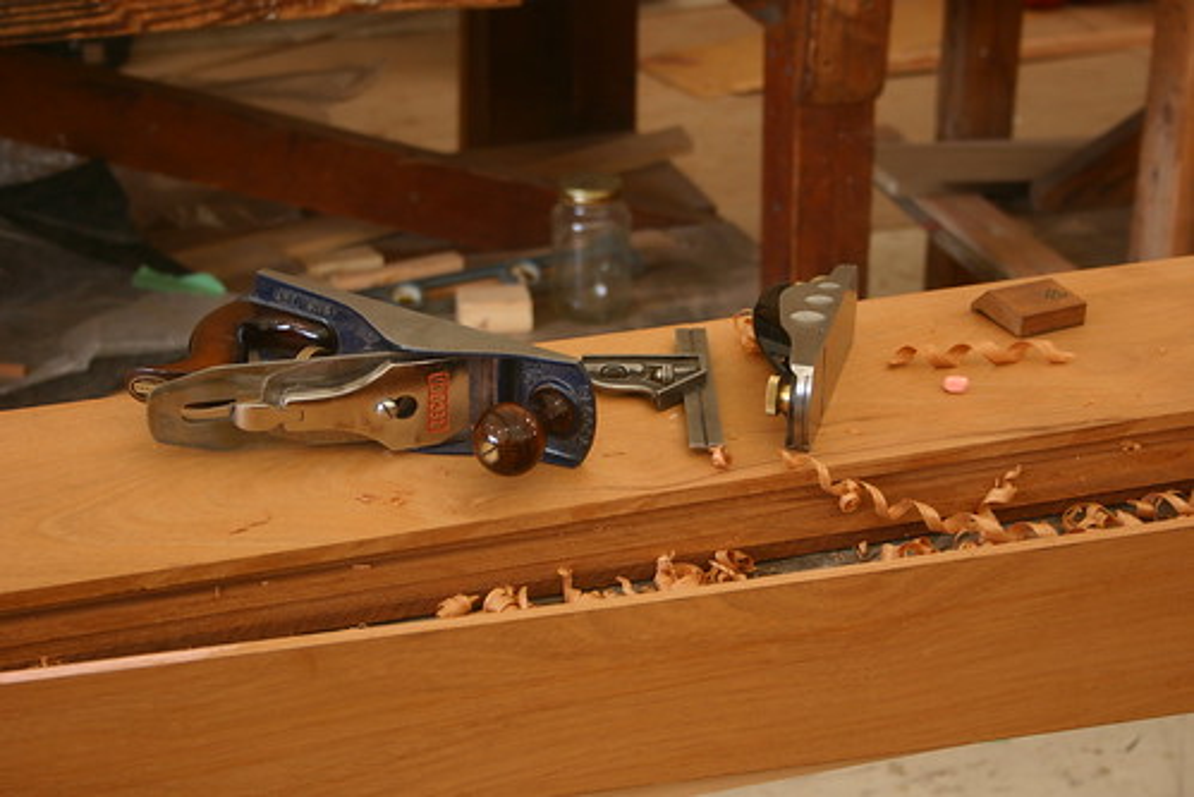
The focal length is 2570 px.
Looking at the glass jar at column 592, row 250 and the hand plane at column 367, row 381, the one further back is the glass jar.
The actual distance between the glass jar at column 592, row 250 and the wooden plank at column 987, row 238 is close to 0.39 m.
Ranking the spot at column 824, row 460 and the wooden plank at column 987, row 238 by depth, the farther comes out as the wooden plank at column 987, row 238.
